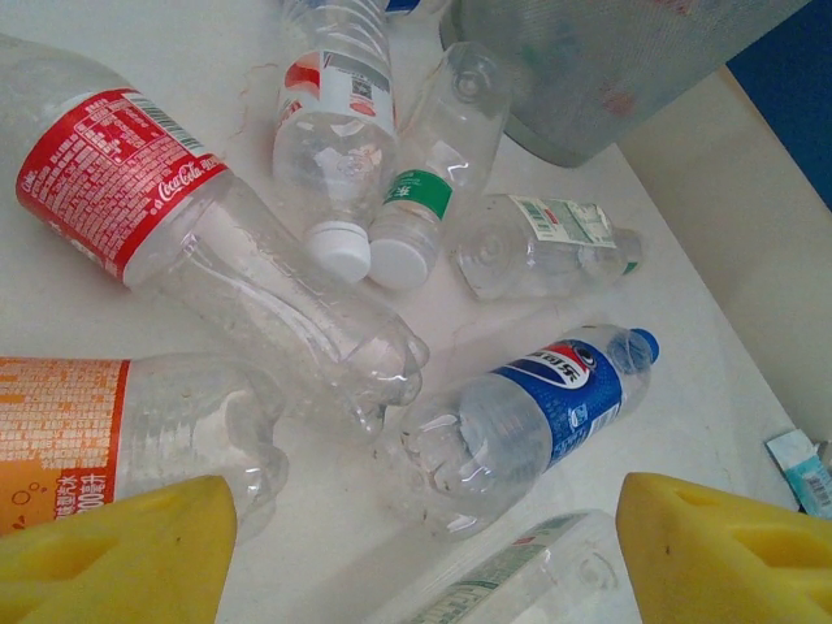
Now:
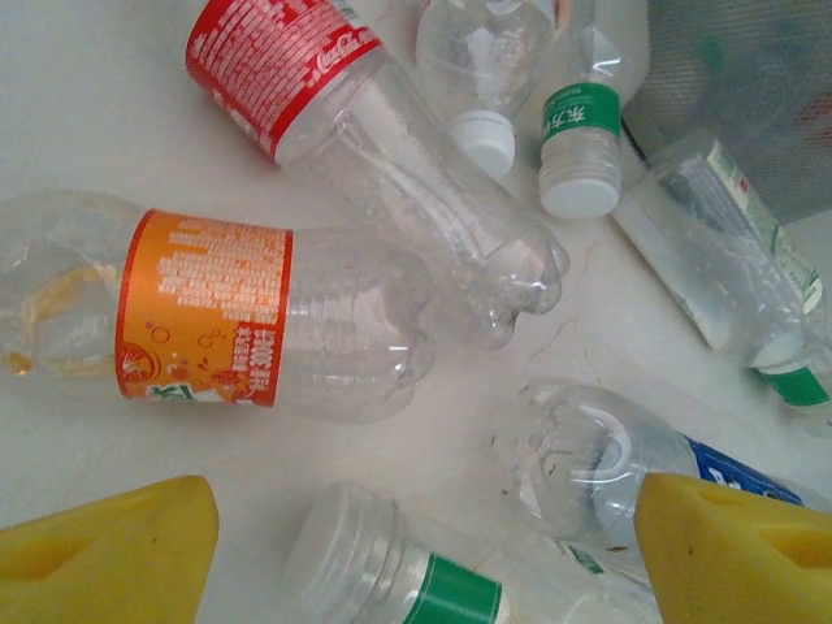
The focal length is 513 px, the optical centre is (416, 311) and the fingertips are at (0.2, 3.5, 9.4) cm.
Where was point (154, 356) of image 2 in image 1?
out of view
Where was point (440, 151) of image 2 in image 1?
[291, 263]
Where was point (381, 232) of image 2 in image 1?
[237, 344]
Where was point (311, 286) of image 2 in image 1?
[145, 420]
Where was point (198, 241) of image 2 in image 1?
[14, 388]
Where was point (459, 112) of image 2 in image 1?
[315, 222]
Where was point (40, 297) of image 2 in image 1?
out of view
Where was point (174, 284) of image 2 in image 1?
out of view
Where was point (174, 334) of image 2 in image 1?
out of view
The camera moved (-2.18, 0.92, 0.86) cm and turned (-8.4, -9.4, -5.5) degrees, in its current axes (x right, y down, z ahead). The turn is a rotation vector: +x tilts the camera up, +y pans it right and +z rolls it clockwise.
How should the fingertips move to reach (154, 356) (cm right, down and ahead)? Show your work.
In image 1: out of view, so can't triangulate
Depth ≈ 13.0 cm
Right of the camera = (x − centre x) × depth / focal length = (154 − 416) × 13.0 / 513 = -6.6 cm
Down from the camera = (y − centre y) × depth / focal length = (356 − 311) × 13.0 / 513 = 1.1 cm
Offset = (right, down, depth) − fingertips = (-6.6, 1.1, 13.0) − (0.2, 3.5, 9.4) = (-6.8, -2.4, 3.6) cm
Would closing now pinch that exact spot? no
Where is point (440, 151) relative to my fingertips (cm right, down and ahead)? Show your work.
In image 1: (291, 263)
Lens distortion: small
With the camera's turn undone = (291, 263) rotated by (8.4, 9.4, 5.5) degrees = (384, 180)
Disparity in x = 384 − 440 = -56 px
Pixels from centre = 384 − 416 = -32 px
Depth = (focal length × move right − pixels from centre × move ahead) / disparity = (513 × (-2.18) − (-32) × 0.86) / (-56) = (-1118.34 − (-27.52)) / (-56) = -1090.82 / (-56) = 19.5 cm
Right of the camera = (x − centre x) × depth / focal length = (440 − 416) × 19.5 / 513 = 0.9 cm
Down from the camera = (y − centre y) × depth / focal length = (151 − 311) × 19.5 / 513 = -6.1 cm
Offset = (right, down, depth) − fingertips = (0.9, -6.1, 19.5) − (0.2, 3.5, 9.4) = (0.7, -9.6, 10.1) cm
Would closing now pinch that exact spot? no
